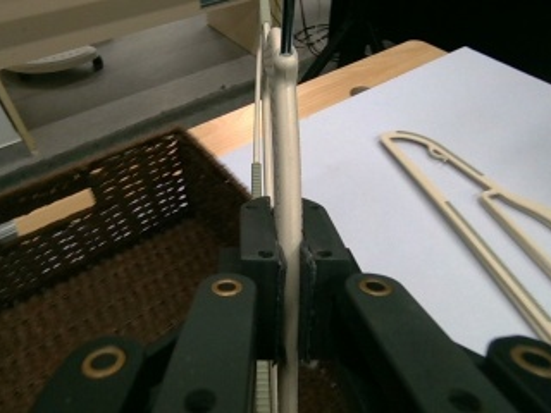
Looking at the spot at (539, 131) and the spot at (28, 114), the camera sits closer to the spot at (539, 131).
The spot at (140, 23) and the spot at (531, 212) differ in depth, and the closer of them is the spot at (531, 212).
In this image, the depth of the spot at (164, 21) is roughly 4ft.
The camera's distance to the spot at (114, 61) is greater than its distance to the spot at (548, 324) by 5ft.
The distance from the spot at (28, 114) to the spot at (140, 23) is 2ft.
